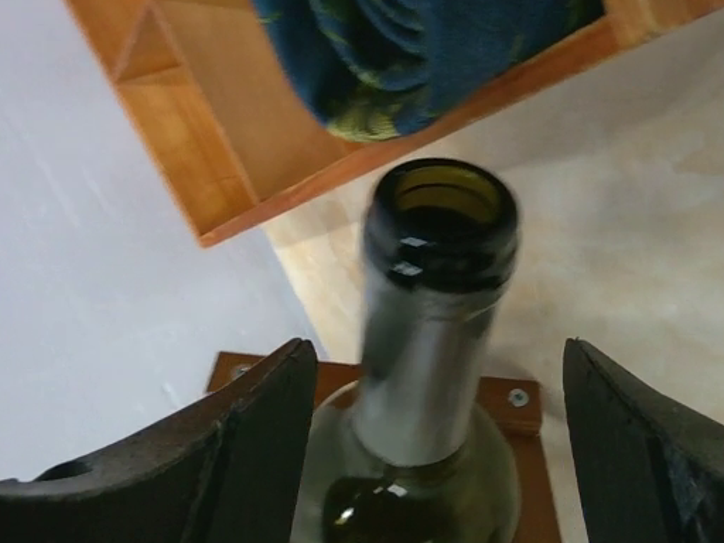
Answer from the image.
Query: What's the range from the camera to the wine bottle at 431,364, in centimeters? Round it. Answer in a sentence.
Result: Seen from the camera, the wine bottle at 431,364 lies at a depth of 12 centimeters.
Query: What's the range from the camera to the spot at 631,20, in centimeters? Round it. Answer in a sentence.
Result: Seen from the camera, the spot at 631,20 lies at a depth of 9 centimeters.
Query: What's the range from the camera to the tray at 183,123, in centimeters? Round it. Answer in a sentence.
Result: Seen from the camera, the tray at 183,123 lies at a depth of 31 centimeters.
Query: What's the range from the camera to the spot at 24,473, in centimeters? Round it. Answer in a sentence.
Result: Seen from the camera, the spot at 24,473 lies at a depth of 31 centimeters.
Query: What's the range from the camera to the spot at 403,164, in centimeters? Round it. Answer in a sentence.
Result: Seen from the camera, the spot at 403,164 lies at a depth of 11 centimeters.
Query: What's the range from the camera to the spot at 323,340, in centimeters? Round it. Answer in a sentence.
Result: Seen from the camera, the spot at 323,340 lies at a depth of 38 centimeters.
